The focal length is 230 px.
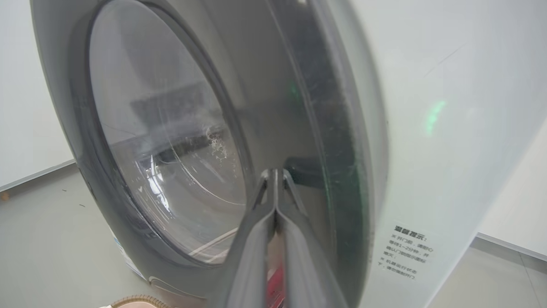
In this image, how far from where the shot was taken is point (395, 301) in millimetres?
162

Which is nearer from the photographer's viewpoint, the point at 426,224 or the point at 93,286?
the point at 426,224

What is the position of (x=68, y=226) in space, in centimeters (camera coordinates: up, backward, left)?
(-22.9, -65.9, 65.6)

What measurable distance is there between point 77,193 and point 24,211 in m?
0.162

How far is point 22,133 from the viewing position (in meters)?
0.703

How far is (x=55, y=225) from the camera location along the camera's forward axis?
2.159 feet

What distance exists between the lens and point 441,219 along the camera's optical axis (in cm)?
12.9

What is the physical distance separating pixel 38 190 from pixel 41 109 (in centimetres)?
32.1

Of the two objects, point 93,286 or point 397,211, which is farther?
point 93,286

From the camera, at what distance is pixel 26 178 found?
2.397 ft

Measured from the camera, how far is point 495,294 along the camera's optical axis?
1.738 feet

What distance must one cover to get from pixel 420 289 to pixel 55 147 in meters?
1.145

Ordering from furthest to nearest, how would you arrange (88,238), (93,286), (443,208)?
(88,238), (93,286), (443,208)

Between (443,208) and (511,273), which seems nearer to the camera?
(443,208)

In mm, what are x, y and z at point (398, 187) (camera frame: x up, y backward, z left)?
(-19, -128, -71)

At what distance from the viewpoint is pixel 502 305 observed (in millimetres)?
501

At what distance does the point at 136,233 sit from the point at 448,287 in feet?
2.407

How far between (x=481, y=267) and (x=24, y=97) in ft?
4.989

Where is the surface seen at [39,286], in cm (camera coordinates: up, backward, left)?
(-32.1, -47.5, 57.3)

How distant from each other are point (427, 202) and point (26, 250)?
94.0cm

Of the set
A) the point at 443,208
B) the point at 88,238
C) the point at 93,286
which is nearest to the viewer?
the point at 443,208

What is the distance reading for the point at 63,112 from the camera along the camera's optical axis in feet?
0.893

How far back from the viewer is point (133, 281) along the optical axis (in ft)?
1.691
